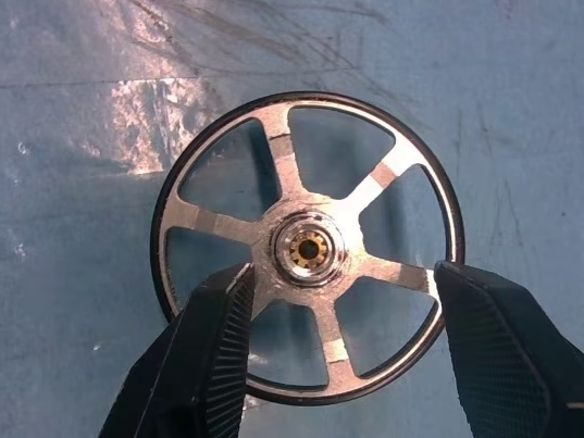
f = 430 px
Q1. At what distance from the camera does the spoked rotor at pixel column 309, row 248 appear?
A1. About 11.0 cm.

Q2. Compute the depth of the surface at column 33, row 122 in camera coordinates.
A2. About 11.8 cm.

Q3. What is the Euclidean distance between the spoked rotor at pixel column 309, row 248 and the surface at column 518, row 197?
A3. About 10.7 cm.

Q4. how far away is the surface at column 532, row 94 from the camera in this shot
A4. About 17.1 cm.

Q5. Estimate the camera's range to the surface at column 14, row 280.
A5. About 11.7 cm.

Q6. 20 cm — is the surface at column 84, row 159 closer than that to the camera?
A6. Yes.

